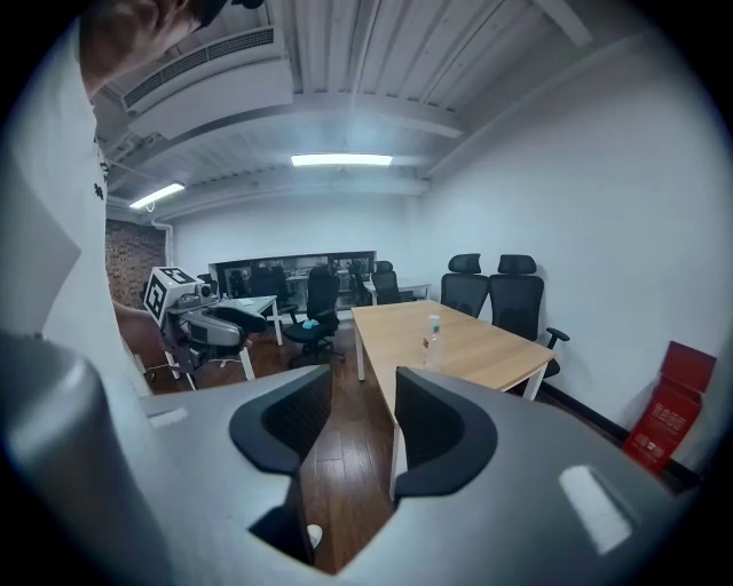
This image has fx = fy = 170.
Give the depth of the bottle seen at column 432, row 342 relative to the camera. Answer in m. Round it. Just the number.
0.5
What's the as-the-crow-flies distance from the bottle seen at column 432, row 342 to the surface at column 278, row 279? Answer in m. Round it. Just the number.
2.6
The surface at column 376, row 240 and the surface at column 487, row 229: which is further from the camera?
surface at column 376, row 240
